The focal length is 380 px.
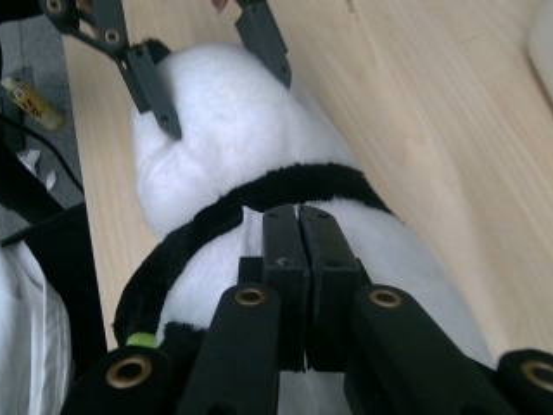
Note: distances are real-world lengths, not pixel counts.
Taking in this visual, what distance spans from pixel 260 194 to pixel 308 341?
7.9 cm

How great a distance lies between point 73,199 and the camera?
106.1 centimetres

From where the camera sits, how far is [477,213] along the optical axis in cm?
25.1

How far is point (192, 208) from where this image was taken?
0.519ft

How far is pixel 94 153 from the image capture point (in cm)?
30.8

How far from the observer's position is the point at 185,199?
15.8 centimetres

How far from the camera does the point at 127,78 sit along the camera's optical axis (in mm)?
158

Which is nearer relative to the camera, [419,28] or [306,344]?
[306,344]

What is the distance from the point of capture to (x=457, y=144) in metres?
0.270

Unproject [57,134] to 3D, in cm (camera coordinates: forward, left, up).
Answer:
(116.0, 70.0, 23.5)

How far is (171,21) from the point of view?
350 millimetres

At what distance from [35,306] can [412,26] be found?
1.324 ft

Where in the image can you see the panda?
(280, 199)

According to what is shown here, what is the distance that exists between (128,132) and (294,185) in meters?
0.215

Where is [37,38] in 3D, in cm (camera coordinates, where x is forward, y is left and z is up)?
(133.6, 88.7, 62.5)

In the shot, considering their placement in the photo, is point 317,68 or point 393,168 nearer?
point 393,168

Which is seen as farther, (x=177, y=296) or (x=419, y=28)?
(x=419, y=28)

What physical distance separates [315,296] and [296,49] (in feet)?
0.935
